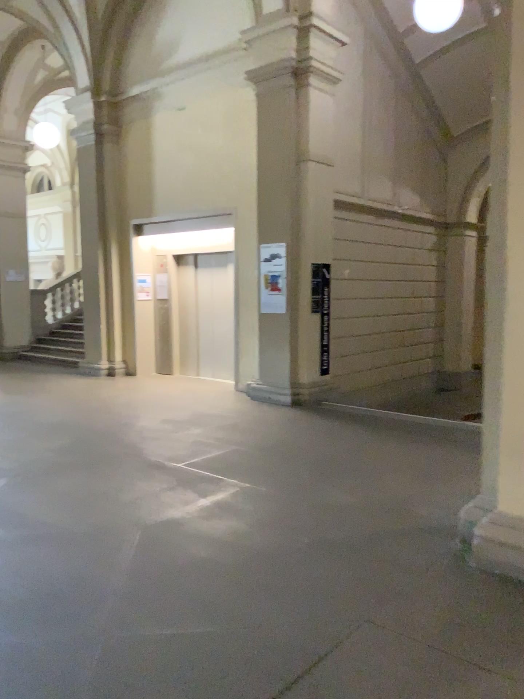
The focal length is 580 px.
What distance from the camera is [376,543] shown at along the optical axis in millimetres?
3326

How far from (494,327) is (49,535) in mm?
2823

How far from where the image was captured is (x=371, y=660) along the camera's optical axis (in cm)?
229

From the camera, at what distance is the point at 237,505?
3936mm

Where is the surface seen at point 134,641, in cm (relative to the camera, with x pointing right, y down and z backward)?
(-54, 122, -242)

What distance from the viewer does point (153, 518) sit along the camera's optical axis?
3.71 m

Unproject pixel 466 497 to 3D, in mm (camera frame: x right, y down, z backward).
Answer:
(1430, 1049, -4082)

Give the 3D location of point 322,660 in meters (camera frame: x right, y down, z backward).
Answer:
(0.23, 1.24, -2.30)

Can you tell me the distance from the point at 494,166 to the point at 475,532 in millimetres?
1979

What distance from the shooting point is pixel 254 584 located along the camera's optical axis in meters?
2.88

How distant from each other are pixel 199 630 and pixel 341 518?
143 cm

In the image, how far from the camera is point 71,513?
382 centimetres

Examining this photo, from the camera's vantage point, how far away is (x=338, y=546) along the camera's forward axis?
3299 mm

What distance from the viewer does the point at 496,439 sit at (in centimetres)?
317

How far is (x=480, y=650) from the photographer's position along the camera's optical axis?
2342 millimetres

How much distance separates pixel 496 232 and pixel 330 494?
2.10 metres

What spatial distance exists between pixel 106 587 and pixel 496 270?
257 cm
